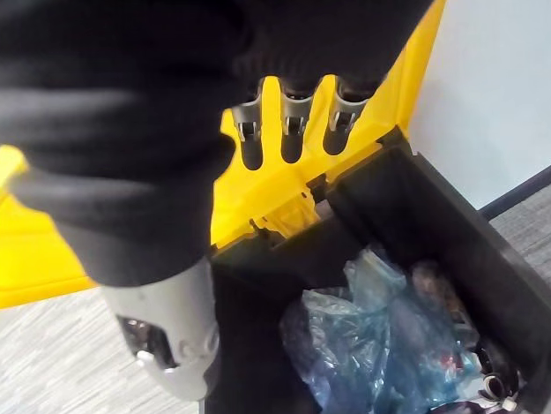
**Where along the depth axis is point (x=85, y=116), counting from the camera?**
Approximately 0.039 meters

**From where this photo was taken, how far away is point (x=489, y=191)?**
Approximately 0.471 meters

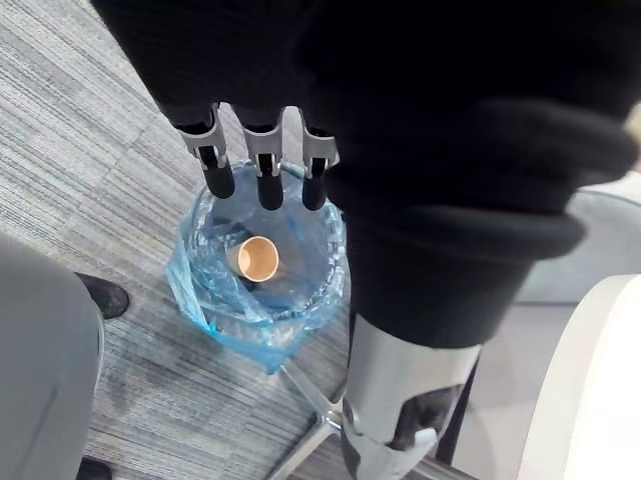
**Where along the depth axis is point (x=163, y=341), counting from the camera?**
Approximately 0.557 meters

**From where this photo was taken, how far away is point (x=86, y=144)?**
Approximately 0.508 meters

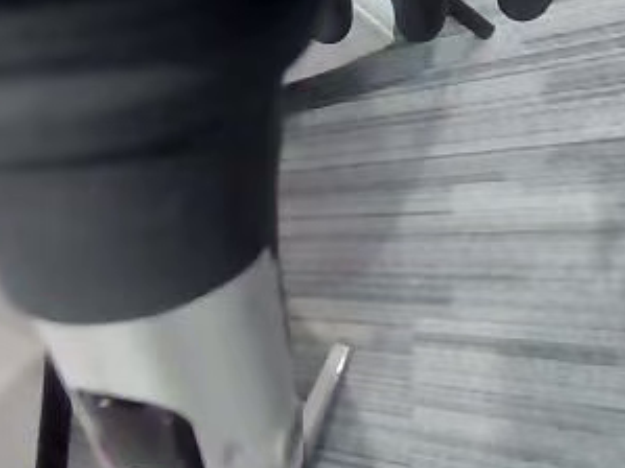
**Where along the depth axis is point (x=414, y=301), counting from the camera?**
Approximately 0.706 meters

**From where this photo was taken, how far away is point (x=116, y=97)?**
Approximately 0.046 meters

